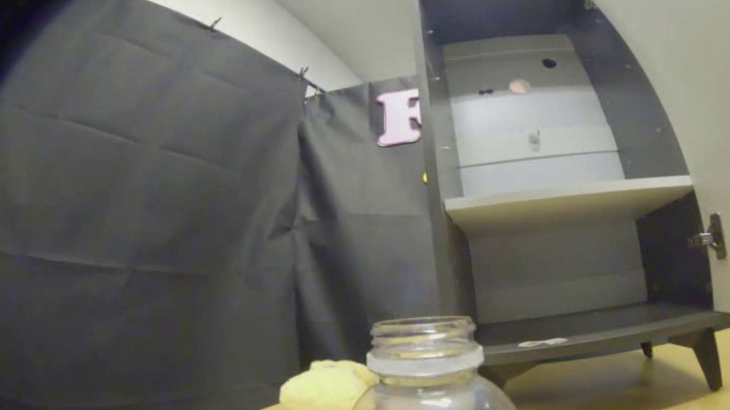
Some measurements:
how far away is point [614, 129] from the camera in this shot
roughly 56.0 centimetres
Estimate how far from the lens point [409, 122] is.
roughly 137.4 centimetres
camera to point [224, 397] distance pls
roughly 75.9 centimetres
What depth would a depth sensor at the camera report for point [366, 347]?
roughly 100.3 centimetres
